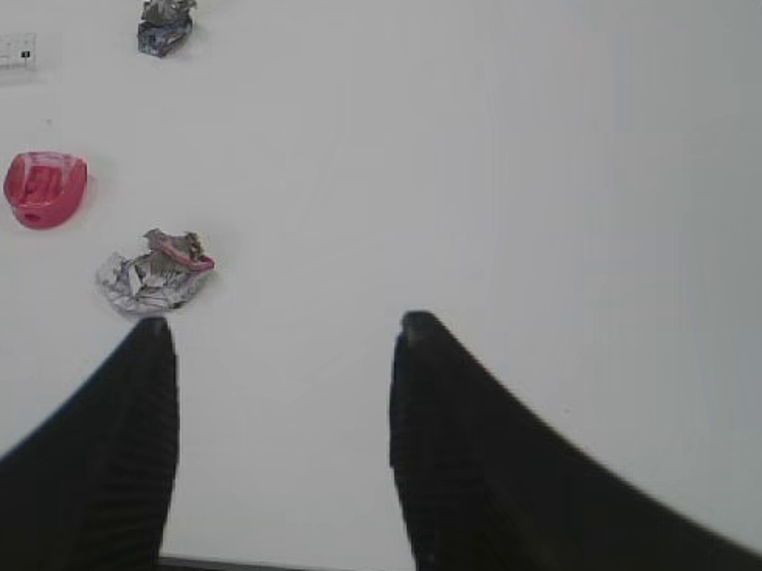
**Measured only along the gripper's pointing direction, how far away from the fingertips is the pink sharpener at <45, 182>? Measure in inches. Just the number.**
10.1

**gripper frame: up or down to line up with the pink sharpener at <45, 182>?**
down

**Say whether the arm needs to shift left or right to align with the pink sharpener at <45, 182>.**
left

